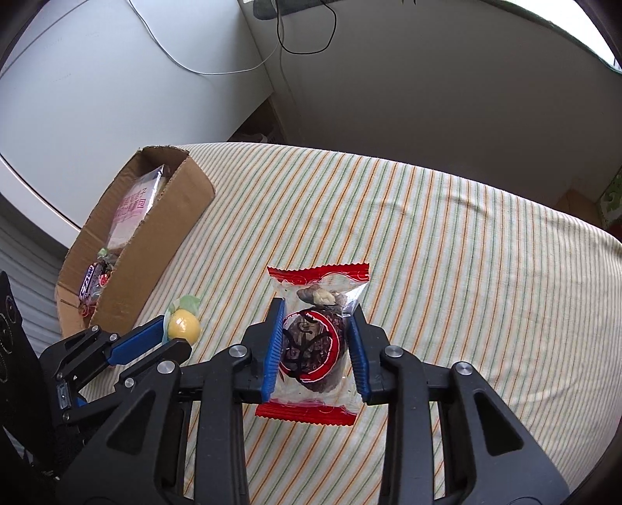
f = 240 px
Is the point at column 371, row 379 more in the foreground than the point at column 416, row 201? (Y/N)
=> Y
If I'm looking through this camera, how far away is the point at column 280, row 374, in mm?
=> 99
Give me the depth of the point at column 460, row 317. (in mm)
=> 143
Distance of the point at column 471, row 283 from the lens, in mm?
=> 151
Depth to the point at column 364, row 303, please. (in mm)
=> 166
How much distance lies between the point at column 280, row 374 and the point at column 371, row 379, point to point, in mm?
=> 49
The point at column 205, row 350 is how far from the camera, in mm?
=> 174
